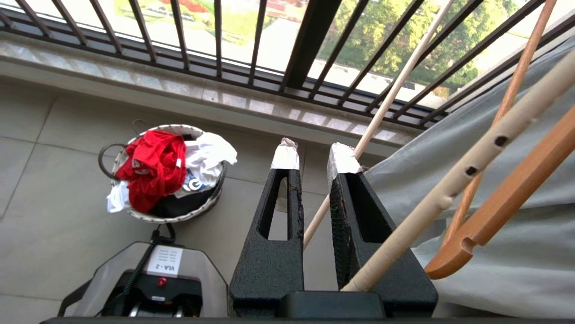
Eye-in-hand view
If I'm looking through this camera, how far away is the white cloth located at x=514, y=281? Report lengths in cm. approx. 40.3 centimeters
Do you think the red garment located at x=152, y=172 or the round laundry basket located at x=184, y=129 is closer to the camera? the red garment
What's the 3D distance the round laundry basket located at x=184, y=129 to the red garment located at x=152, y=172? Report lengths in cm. approx. 22.7 centimeters
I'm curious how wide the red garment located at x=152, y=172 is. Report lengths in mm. approx. 217 millimeters
